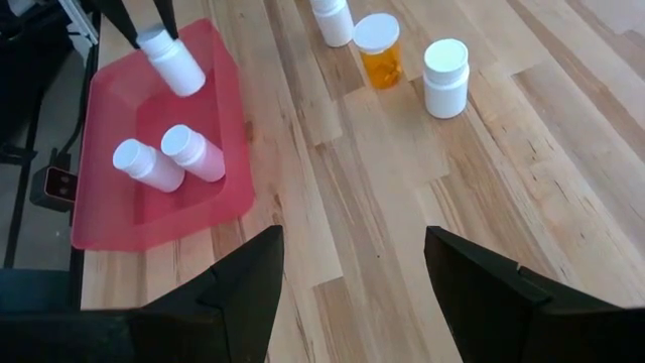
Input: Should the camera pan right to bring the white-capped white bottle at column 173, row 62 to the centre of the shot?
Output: no
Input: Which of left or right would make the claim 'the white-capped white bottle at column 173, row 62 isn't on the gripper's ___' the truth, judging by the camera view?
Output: right
